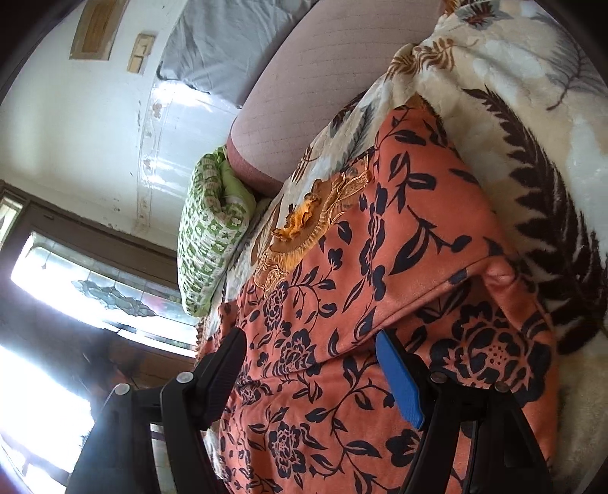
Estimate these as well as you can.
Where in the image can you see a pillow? (x=212, y=231)
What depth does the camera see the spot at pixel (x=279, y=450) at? Its depth is about 7.6 inches.
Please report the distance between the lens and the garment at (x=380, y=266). Looks like 5.6 inches.
